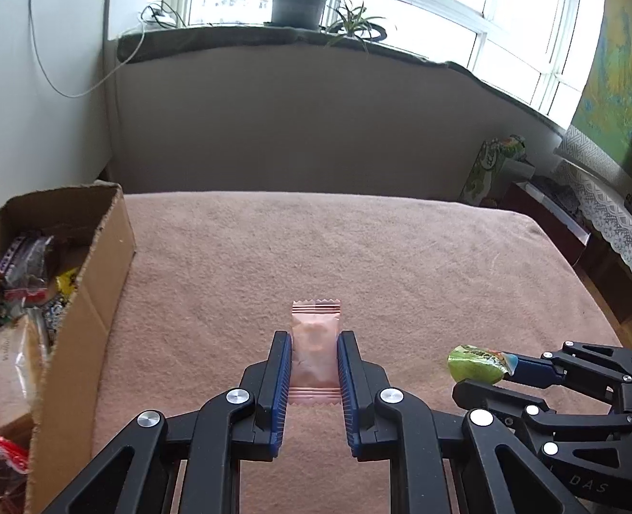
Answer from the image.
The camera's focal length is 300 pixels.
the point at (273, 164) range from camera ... 0.731 m
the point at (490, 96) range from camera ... 0.688 m
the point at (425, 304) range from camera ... 0.240 m
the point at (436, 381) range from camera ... 0.185 m
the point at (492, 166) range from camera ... 0.791 m
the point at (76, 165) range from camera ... 0.431 m
